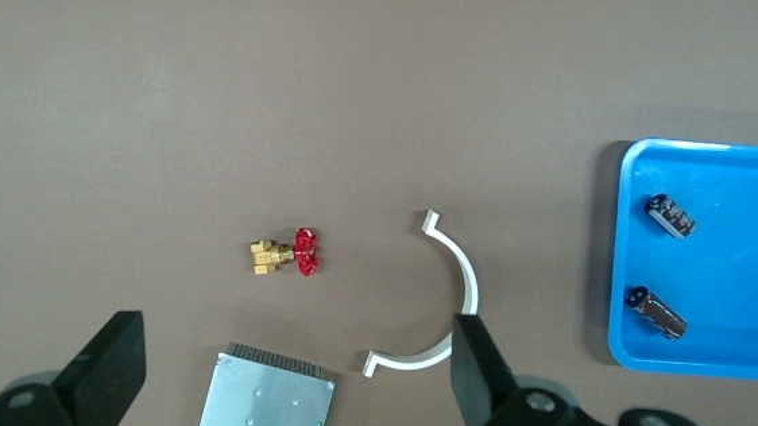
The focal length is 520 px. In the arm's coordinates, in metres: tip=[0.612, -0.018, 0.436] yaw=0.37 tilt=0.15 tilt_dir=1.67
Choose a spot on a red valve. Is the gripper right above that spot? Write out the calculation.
Red valve: at (306, 247)
Going straight down, the gripper lands at: (308, 220)
Gap right in the picture ≈ -0.002 m
Gap up in the picture ≈ -0.025 m
Picture right, in the arm's axes = (cos(yaw), sin(yaw)) = (cos(0.37), sin(0.37)) = (0.932, 0.362)
Picture up, in the arm's axes = (-sin(yaw), cos(yaw)) = (-0.362, 0.932)
Move = gap right * picture right + gap up * picture up = -0.002 * (0.932, 0.362) + (-0.025) * (-0.362, 0.932) = (0.007, -0.024) m
Target = tip + move = (0.612, -0.018) + (0.007, -0.024) = (0.619, -0.042) m
Length of the move = sqrt(0.007^2 + (-0.024)^2) = 0.025 m
Lined up (within 0.02 m)? 0.025 >= 0.02, so no
